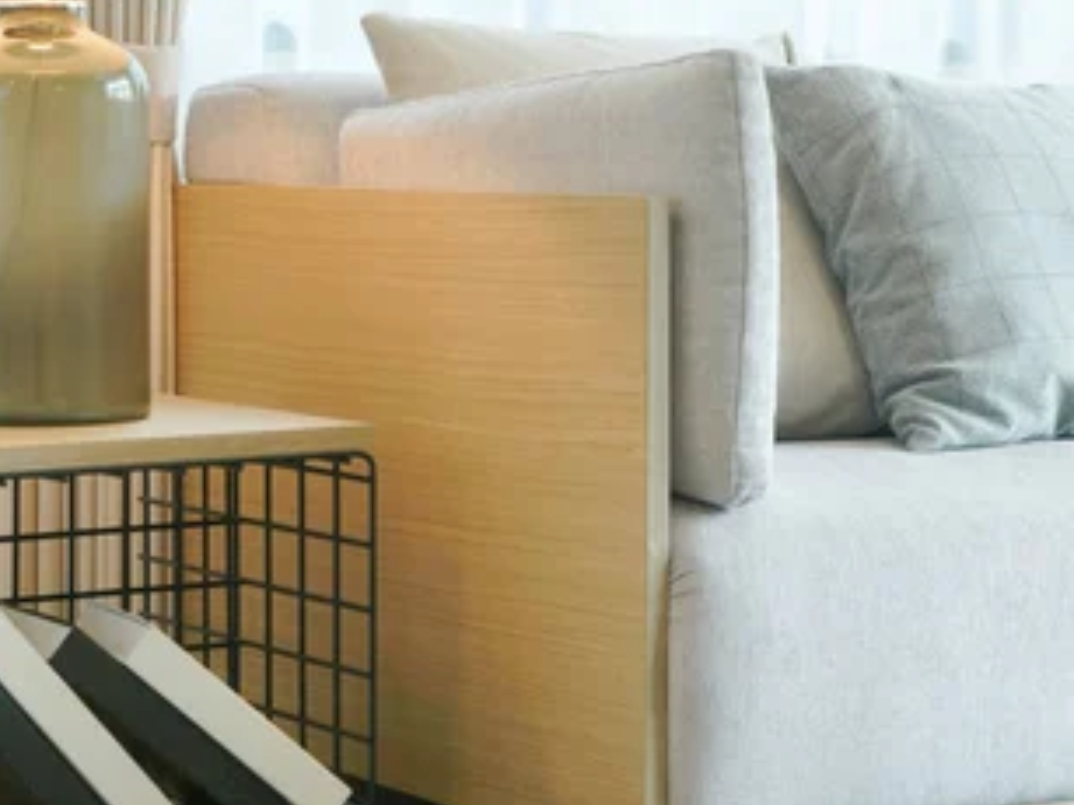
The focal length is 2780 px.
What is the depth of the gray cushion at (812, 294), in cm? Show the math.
Edge pixels: (782, 165), (782, 440)
True size ~ 28.5 cm
Size in pixels = 440 - 165 = 275 px
Depth = focal length * true size / size in pixels = 2780 * 28.5 / 275 = 288.1 cm
